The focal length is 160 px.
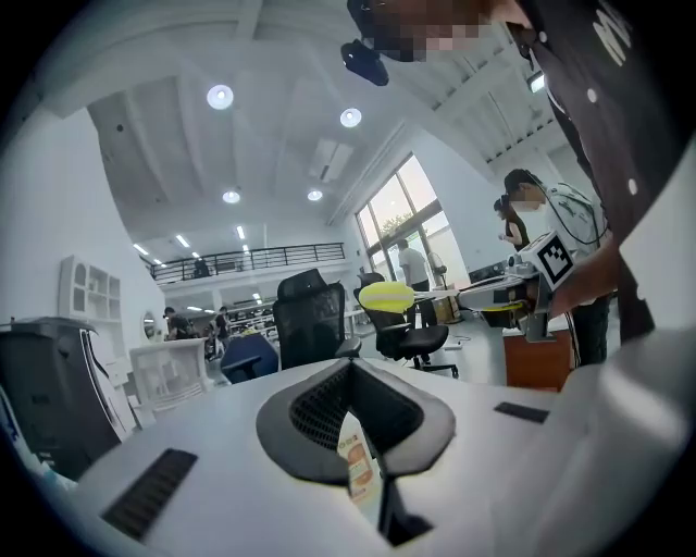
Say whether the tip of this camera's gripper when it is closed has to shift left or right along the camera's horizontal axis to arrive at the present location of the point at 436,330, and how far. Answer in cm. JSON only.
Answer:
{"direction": "right", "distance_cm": 78.0}

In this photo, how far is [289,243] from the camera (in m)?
6.263

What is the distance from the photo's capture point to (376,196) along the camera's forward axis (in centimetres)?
542.7

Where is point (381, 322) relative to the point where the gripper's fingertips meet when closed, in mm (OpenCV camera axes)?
(269, 340, 1340)

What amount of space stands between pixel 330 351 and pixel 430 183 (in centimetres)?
417.5

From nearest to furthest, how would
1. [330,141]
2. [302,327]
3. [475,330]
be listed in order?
[302,327]
[475,330]
[330,141]

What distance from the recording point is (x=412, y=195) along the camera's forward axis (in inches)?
164.27

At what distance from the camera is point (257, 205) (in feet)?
17.137

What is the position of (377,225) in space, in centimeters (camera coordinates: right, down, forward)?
(97.8, -193.0, 570.1)

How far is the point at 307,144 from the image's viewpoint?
3.693 m

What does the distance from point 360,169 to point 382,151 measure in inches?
40.06

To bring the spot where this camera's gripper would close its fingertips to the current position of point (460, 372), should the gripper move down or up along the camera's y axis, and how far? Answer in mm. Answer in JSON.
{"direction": "down", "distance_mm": 842}

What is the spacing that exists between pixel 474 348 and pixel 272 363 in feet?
7.006

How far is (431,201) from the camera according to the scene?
146.83 inches

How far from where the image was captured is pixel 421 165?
11.149 feet

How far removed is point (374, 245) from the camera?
592.8cm

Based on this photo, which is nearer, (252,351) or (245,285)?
(252,351)

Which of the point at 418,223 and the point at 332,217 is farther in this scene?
the point at 332,217

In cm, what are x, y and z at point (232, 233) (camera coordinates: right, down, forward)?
(-451.9, -175.8, 536.1)

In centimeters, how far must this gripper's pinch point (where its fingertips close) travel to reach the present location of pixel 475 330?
288.0

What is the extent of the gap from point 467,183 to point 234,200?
20.101ft

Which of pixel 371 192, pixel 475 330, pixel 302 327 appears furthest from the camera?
pixel 371 192

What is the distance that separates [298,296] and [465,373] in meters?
1.615

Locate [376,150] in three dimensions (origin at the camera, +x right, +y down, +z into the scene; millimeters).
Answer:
(736, -3633, 3909)

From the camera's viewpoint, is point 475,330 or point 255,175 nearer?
point 475,330

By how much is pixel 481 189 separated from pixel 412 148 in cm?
214.7

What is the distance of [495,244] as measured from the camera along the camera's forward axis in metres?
2.437
